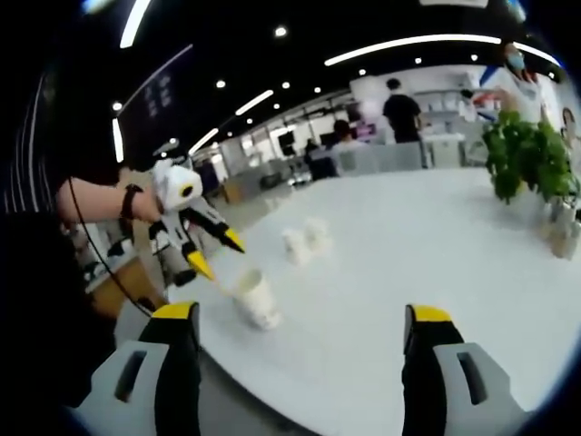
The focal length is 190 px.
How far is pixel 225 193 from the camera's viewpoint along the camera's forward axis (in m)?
5.317

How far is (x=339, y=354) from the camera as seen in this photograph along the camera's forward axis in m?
0.235

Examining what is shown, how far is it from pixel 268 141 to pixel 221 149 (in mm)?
1455

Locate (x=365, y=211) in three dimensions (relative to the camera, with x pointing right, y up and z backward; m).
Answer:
(0.236, 0.036, -0.678)

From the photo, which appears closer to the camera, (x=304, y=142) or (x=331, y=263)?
(x=331, y=263)

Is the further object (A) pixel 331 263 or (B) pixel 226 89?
(B) pixel 226 89

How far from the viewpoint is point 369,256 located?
17.22 inches

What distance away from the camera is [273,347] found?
27.8 centimetres

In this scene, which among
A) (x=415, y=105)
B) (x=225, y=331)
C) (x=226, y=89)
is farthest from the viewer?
(x=226, y=89)

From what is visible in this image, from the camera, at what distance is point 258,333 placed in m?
0.314

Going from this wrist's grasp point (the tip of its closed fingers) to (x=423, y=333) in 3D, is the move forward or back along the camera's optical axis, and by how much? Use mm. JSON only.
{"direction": "back", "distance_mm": 62}

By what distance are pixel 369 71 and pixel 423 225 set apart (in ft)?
17.447

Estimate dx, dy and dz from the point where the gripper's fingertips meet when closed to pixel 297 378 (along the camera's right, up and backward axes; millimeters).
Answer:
(-16, -174, -84)

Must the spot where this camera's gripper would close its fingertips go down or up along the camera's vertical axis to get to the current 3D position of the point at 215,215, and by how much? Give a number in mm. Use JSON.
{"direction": "up", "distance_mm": 65}

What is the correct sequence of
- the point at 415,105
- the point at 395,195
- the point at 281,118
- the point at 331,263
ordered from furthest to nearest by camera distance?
1. the point at 281,118
2. the point at 415,105
3. the point at 395,195
4. the point at 331,263

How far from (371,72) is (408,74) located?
988 mm

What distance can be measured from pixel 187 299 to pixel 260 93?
16.289 ft

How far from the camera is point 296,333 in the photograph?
0.296 meters

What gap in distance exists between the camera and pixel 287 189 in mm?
5176

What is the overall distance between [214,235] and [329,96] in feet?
19.091

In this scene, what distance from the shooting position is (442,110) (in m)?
3.089

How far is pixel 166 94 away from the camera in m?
0.502

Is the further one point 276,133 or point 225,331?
point 276,133

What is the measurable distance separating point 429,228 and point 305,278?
36.2cm

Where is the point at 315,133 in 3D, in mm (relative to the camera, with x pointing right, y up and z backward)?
(438, 2633, -5335)

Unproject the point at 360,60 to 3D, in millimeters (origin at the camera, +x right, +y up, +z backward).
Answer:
(1472, 3945, -3323)

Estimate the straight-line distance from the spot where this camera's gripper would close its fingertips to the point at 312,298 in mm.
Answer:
264
